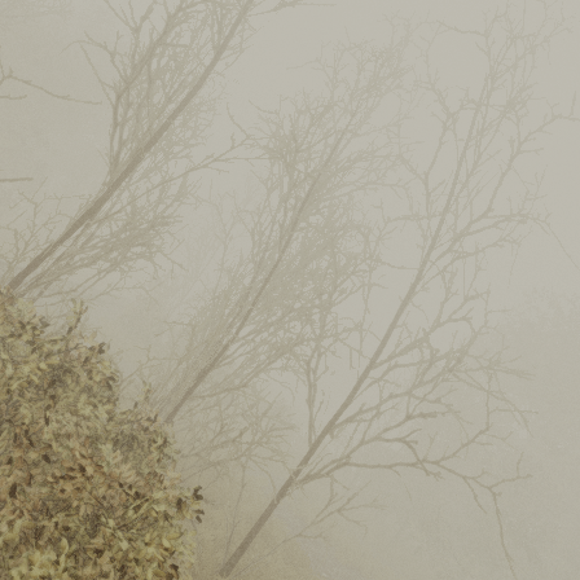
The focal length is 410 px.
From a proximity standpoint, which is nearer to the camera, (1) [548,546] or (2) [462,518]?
(1) [548,546]

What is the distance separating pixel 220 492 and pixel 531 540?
57.4ft

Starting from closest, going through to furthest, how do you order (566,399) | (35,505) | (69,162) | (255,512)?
(35,505) < (255,512) < (566,399) < (69,162)

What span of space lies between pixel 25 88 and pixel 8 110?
208cm

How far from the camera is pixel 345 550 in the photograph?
1832cm

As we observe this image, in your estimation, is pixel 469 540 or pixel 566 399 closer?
pixel 566 399

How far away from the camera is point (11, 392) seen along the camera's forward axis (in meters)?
4.86

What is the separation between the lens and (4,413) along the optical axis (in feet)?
19.3

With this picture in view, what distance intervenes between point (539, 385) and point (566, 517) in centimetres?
1076

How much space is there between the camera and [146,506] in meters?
5.02

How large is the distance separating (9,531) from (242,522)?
346 inches

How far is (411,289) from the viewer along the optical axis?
33.2 feet

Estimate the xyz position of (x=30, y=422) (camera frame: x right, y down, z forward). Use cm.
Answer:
(-329, 164, 551)

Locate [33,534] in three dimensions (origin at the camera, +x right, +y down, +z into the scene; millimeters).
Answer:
(-3312, 3092, 5763)

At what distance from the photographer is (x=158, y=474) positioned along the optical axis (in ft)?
18.5

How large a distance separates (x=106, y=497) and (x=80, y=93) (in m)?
27.4

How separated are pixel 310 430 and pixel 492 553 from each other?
59.8ft

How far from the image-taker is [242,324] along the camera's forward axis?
936 cm

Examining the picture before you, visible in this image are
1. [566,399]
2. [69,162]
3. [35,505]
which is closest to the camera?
[35,505]

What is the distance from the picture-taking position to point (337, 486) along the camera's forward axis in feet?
96.9

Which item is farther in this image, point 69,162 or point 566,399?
point 69,162

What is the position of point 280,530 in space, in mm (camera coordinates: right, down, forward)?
(-320, 7824, 14749)

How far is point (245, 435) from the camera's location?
23.2 m
